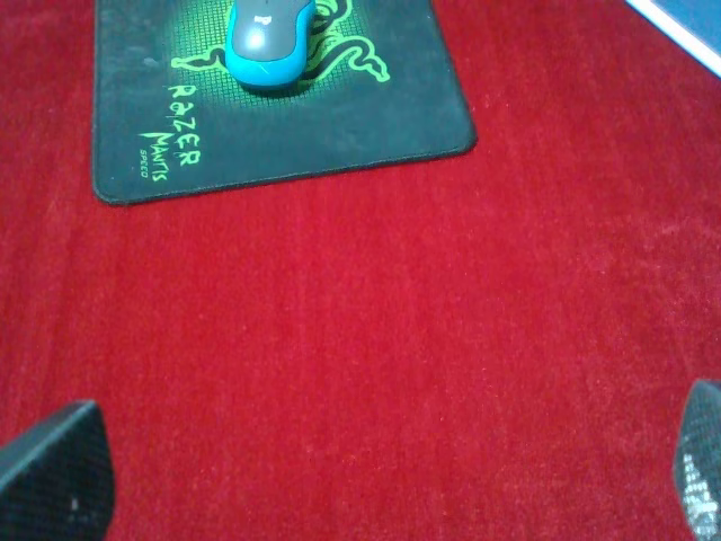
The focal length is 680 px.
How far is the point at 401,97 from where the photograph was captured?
0.47m

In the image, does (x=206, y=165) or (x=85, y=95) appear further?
(x=85, y=95)

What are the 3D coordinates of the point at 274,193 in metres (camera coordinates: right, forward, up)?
(-0.059, 0.430, 0.051)

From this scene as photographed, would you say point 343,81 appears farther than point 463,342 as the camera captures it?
Yes

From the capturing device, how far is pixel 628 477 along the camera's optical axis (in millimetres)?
119

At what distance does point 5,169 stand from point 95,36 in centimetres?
12.5

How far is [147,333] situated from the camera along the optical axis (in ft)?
1.25

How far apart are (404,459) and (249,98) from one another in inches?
10.40

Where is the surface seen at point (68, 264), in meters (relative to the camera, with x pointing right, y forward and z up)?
(-0.175, 0.402, 0.006)

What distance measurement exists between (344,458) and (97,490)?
0.819ft

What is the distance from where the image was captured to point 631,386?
0.37m

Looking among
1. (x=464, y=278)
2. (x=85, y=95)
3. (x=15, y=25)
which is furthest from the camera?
(x=15, y=25)

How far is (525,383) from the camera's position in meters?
0.37

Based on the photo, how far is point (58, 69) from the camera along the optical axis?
1.579ft

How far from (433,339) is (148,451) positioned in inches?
11.37

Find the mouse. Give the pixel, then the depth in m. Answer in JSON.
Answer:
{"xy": [268, 43], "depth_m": 0.449}

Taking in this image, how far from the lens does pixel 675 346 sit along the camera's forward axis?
380 millimetres

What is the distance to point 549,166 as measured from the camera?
443 mm
